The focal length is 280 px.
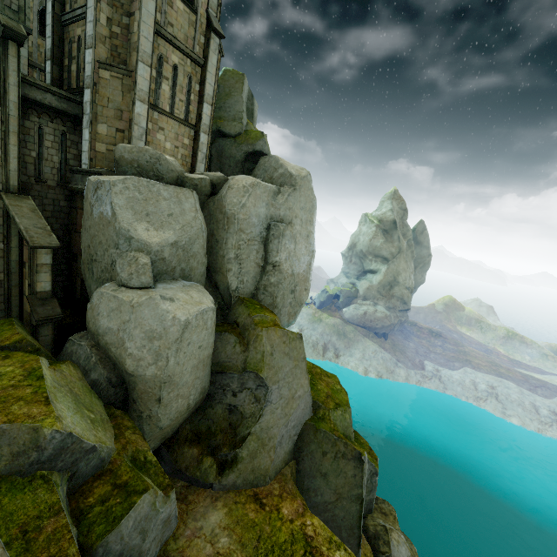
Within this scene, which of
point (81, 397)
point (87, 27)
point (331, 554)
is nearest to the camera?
point (81, 397)

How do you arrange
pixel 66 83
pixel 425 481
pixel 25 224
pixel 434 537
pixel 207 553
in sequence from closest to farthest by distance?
1. pixel 207 553
2. pixel 25 224
3. pixel 66 83
4. pixel 434 537
5. pixel 425 481

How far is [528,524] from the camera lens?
97.1ft

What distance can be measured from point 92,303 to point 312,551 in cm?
1239

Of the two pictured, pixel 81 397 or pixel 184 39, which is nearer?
pixel 81 397

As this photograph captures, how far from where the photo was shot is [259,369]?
1308cm

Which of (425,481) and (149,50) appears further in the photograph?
(425,481)

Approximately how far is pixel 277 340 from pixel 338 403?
6.10 meters

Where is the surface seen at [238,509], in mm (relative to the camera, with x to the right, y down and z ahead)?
(-1630, 9308, 11219)

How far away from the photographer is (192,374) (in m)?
11.3

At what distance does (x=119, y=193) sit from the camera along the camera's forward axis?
11453mm

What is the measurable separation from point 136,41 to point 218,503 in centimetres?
2062

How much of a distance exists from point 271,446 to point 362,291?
46795 millimetres

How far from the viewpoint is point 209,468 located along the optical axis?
39.3 feet

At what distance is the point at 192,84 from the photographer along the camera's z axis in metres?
16.2

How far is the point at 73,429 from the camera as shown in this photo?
22.4 feet

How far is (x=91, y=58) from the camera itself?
12.6 meters

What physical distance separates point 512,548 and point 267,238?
4197 centimetres

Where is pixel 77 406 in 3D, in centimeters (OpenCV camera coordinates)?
(-600, 382, 834)

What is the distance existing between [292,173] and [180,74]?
26.9 feet

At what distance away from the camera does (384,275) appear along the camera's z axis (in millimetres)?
56156

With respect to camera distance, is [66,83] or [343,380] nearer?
[66,83]

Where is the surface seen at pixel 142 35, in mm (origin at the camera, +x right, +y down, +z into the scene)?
(-6285, -11225, 12852)
